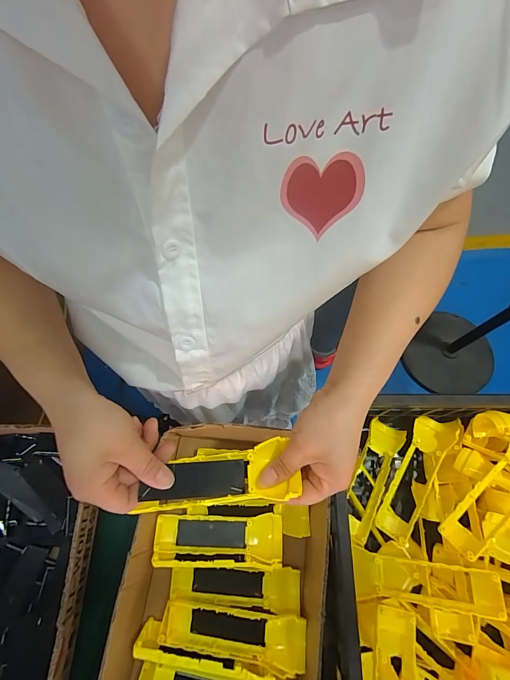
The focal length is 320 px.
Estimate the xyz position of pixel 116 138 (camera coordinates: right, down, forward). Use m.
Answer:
(-0.070, -0.102, 0.161)

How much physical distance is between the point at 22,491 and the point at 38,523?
0.049 m

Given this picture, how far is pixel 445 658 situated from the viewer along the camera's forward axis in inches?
15.06

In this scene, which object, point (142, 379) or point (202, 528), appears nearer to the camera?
point (142, 379)

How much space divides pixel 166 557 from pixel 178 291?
36.7cm

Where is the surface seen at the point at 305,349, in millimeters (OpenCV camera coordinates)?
(78, 15, 486)

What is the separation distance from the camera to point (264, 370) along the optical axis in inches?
16.01

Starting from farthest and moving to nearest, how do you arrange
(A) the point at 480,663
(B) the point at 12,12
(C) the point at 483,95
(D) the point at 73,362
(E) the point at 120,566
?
1. (E) the point at 120,566
2. (A) the point at 480,663
3. (D) the point at 73,362
4. (C) the point at 483,95
5. (B) the point at 12,12

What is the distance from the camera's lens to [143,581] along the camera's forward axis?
0.407 metres

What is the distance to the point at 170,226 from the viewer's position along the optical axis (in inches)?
7.58

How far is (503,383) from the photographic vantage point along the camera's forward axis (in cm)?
140.1

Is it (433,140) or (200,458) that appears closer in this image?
(433,140)

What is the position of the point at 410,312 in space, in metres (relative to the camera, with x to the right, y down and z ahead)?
(0.145, -0.026, 0.296)

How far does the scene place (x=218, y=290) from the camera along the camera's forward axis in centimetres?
22.2

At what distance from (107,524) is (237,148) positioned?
0.485 m

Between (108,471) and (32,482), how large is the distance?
27.4cm

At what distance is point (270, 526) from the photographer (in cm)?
42.3

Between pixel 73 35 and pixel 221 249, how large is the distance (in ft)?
0.373

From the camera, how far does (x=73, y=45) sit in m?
0.126

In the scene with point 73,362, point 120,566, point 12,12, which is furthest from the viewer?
point 120,566

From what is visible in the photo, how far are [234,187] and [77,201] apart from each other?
0.094m

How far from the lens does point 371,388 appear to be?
276mm
